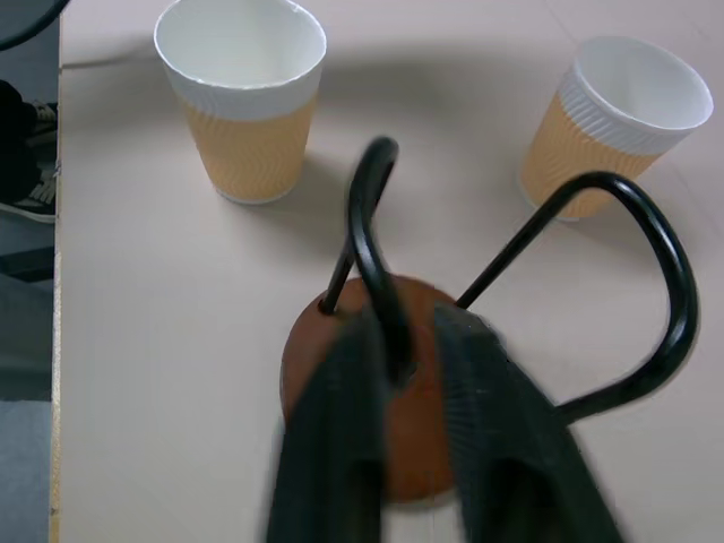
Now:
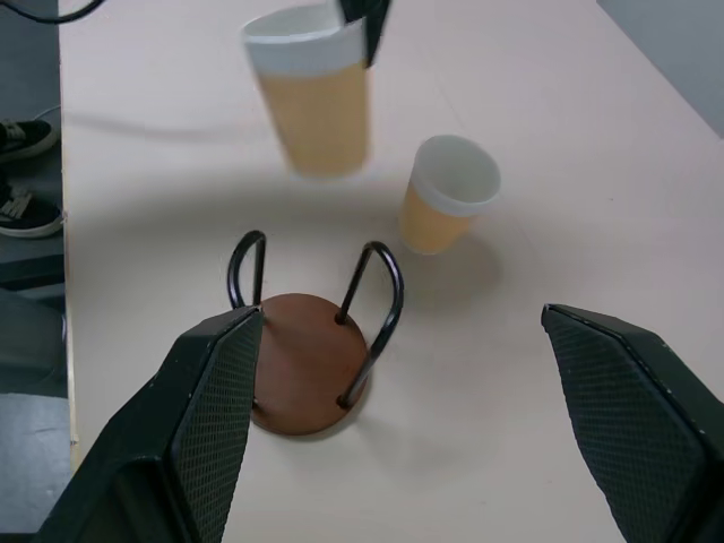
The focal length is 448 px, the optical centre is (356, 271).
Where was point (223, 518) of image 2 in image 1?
on the gripper
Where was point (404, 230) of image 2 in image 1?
[531, 183]
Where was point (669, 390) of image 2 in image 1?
on the gripper
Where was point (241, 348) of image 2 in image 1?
on the gripper
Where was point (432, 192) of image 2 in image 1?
[603, 113]
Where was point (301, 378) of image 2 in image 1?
[402, 404]
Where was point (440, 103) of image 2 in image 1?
[552, 24]
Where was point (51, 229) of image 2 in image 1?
hidden
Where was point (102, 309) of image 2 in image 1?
[104, 298]
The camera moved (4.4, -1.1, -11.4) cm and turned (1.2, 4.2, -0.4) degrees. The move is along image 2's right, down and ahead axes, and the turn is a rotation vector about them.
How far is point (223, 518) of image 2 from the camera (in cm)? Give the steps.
Same point in image 1: it moves with the camera, so can't triangulate
Depth ≈ 7.5 cm
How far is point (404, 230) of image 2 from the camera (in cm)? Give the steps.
Same point in image 1: (531, 183)
Lens distortion: small
With the camera's turn undone = (531, 183) rotated by (-1.2, -4.2, 0.4) degrees = (494, 196)
Parallax in x = 494 − 404 = 90 px
Pixels from centre = 494 − 356 = 138 px
Depth = (focal length × move right − pixels from centre × move ahead) / parallax = (448 × 4.4 − 138 × (-11.4)) / 90 = (1971.2 − (-1573.2)) / 90 = 3544.4 / 90 = 39.4 cm
